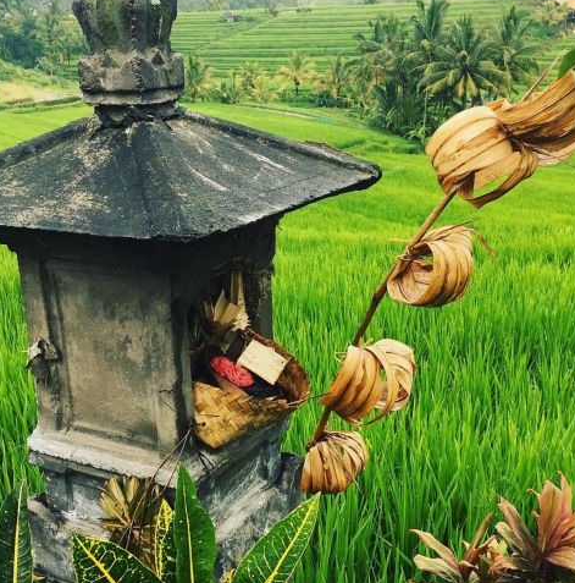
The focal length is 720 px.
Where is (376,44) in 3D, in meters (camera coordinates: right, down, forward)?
(3.49, -9.65, 28.60)

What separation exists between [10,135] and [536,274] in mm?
20848

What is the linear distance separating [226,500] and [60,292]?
0.57 m

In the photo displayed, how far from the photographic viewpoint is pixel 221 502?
1.55 metres

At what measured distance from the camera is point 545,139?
0.57 metres

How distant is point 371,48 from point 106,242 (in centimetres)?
2951

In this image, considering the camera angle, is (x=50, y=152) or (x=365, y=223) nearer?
(x=50, y=152)

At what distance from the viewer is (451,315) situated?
3599mm

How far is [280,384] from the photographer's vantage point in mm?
1491

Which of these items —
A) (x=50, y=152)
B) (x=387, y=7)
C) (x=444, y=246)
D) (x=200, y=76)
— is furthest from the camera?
(x=387, y=7)

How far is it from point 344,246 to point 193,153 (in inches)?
190

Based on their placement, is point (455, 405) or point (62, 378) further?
point (455, 405)

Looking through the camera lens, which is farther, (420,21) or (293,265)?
(420,21)

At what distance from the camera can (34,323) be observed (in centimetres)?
149

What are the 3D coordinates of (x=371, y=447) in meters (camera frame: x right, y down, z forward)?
(0.26, 0.48, 2.20)

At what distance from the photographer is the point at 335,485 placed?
0.79 m

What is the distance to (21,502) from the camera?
1.23 m

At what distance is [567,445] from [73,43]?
4812 cm

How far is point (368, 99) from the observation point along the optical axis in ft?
106

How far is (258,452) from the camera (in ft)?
5.40

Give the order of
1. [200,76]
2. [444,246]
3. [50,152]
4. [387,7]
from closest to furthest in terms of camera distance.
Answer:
1. [444,246]
2. [50,152]
3. [200,76]
4. [387,7]

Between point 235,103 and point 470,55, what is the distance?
13.6 meters

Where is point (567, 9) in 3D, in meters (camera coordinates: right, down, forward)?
(16.63, -16.76, 43.56)
